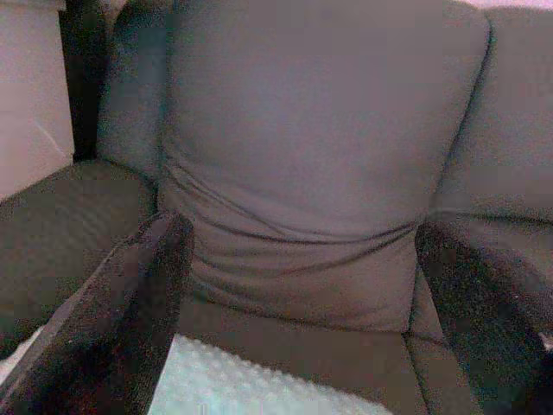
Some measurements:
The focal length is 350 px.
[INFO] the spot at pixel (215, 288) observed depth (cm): 58
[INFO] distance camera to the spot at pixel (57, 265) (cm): 46
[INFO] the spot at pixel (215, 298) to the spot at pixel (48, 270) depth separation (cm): 13
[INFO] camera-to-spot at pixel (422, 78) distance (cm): 50
